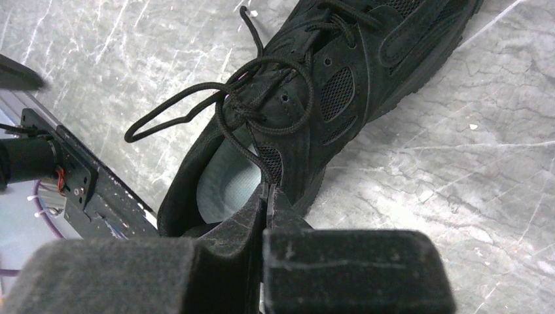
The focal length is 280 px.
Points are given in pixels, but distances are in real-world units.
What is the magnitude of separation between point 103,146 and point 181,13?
21.4 centimetres

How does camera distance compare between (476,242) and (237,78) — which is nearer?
(237,78)

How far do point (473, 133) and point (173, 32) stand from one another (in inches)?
11.67

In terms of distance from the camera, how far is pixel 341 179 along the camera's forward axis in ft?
0.780

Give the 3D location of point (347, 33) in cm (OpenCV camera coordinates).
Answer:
(3.4, -6.4, 14.7)

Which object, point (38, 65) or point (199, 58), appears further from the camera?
point (38, 65)

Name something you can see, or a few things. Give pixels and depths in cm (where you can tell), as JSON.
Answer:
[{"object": "shoe", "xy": [340, 85], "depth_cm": 15.4}, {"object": "thin black lace", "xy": [243, 146]}]

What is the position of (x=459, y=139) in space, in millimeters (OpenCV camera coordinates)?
(123, -11, 197)

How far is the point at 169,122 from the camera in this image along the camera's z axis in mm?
309

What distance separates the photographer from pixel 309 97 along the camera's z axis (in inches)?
5.83

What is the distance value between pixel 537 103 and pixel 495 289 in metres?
0.129

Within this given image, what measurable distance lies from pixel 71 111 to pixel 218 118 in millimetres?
368

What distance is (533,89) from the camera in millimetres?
175

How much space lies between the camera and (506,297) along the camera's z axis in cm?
19.4

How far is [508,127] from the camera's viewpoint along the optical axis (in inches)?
7.21

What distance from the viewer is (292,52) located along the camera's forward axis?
159 millimetres

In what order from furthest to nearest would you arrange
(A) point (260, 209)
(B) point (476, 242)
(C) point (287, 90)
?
1. (B) point (476, 242)
2. (C) point (287, 90)
3. (A) point (260, 209)

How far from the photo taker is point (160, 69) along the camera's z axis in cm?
32.0
